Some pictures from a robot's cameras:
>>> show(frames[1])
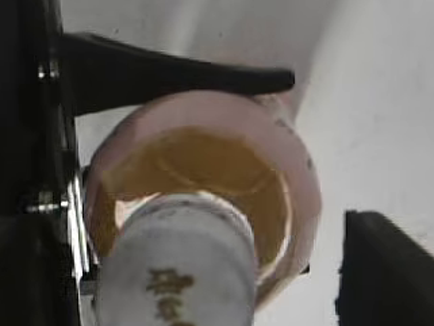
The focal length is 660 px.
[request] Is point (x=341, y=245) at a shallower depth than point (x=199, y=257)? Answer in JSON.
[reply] {"answer": false}
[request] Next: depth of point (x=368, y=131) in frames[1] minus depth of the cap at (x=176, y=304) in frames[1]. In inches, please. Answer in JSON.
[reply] {"answer_in": 8.3}
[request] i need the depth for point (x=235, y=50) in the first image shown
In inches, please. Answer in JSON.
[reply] {"answer_in": 12.7}
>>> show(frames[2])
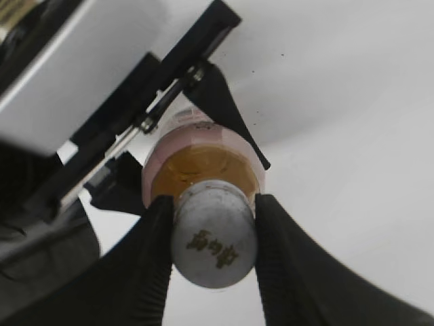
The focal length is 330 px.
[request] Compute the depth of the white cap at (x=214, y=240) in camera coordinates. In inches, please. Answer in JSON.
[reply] {"answer_in": 4.0}
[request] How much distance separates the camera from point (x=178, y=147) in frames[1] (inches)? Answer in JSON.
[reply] {"answer_in": 6.3}
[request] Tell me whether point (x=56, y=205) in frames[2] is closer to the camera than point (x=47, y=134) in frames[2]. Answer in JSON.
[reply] {"answer": false}
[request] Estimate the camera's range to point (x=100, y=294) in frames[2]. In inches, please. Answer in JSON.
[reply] {"answer_in": 2.6}
